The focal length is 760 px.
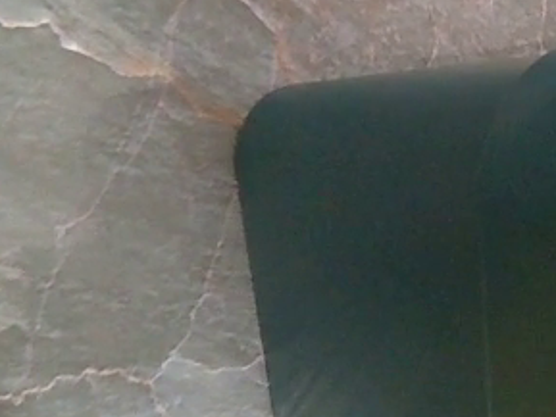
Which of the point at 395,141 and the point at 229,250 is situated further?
the point at 229,250

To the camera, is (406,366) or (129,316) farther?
(129,316)

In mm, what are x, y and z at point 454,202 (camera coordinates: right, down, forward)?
(18, -1, 76)

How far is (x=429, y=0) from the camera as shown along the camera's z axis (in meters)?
0.14

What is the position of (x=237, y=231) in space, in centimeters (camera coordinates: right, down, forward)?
(-0.6, 0.4, 12.6)

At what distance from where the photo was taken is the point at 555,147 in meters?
0.06

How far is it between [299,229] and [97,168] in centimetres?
3.0

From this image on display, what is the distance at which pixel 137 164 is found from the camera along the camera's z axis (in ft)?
0.39

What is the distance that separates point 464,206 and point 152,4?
0.06m

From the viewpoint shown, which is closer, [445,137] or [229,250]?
[445,137]

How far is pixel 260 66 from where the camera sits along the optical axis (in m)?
0.12

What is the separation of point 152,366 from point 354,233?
0.04 metres

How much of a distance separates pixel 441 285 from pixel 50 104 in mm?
61

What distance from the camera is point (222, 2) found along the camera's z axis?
0.397 ft

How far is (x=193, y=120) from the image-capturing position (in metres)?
0.12

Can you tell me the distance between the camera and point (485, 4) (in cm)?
14.6

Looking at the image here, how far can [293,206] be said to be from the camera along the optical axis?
4.28 inches

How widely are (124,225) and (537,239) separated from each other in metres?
0.07

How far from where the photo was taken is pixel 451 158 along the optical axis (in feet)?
0.25

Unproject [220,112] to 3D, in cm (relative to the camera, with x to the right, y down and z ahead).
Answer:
(-0.8, -1.5, 12.2)
